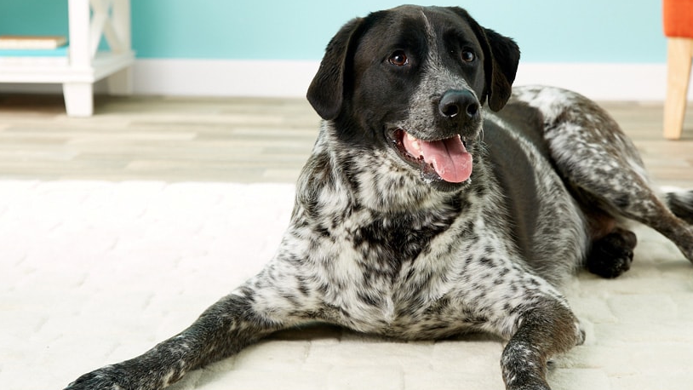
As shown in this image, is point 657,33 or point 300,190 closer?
point 300,190

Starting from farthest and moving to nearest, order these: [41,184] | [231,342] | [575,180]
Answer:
[41,184] → [575,180] → [231,342]

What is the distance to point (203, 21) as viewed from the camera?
4.96 m

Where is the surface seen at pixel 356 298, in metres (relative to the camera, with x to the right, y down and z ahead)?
(0.02, 0.20, 2.09)

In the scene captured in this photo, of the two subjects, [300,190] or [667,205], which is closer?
[300,190]

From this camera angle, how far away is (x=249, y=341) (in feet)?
7.05

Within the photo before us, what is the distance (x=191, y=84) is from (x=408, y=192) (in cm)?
312

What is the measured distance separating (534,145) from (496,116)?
12cm

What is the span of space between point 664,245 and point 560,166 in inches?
14.8

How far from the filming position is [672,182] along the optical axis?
11.4ft

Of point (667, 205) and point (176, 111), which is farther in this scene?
point (176, 111)

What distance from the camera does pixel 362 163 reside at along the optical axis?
2080 millimetres

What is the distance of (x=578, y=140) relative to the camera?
8.93ft

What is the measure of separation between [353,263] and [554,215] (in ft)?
2.31

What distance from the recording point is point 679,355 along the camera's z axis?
6.81ft

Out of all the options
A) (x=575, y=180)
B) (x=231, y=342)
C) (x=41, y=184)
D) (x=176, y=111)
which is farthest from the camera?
(x=176, y=111)

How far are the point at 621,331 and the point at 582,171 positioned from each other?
1.96 feet

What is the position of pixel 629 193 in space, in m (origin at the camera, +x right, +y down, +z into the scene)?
(0.70, 0.00, 2.67)

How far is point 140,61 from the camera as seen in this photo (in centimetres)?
502

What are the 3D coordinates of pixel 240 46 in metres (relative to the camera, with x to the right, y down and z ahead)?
(-0.48, -0.68, 4.99)

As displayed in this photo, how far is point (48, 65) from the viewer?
449 cm

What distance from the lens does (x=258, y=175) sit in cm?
358

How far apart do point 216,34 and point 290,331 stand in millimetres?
2967
